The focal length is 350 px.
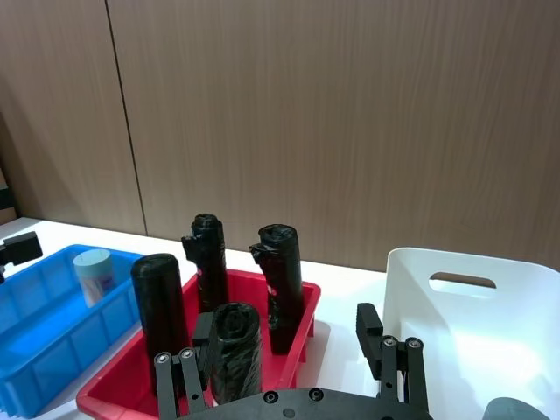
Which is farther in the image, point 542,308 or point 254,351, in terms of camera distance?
point 542,308

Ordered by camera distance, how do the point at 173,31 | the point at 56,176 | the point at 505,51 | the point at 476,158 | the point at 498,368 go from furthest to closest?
the point at 56,176
the point at 173,31
the point at 476,158
the point at 505,51
the point at 498,368

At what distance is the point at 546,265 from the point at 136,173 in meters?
0.757

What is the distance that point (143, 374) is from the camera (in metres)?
0.377

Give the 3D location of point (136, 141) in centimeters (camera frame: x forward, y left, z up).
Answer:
(68.9, 28.3, 13.9)

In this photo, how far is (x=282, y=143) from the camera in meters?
0.597

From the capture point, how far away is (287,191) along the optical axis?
62.7 centimetres

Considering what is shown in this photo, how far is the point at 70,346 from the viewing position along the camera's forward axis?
0.389 metres

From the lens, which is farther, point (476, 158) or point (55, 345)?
point (476, 158)

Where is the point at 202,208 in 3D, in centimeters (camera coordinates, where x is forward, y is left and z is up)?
(70.0, 15.3, 0.3)

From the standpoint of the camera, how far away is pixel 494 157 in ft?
1.650

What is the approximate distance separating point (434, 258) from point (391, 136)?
0.202 meters

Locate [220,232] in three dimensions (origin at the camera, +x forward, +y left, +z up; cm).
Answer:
(44.1, 7.3, -2.8)

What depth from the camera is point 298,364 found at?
0.425 m

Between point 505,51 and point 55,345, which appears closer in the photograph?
point 55,345

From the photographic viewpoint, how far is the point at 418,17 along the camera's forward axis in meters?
0.470

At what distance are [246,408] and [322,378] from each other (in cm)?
33.7

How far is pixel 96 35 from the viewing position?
2.051 feet

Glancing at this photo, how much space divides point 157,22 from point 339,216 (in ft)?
1.511

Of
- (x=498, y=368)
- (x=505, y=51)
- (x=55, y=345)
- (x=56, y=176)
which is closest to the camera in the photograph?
(x=55, y=345)

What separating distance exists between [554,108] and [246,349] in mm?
509

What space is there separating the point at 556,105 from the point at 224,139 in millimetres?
501

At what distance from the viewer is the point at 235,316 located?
26.2cm
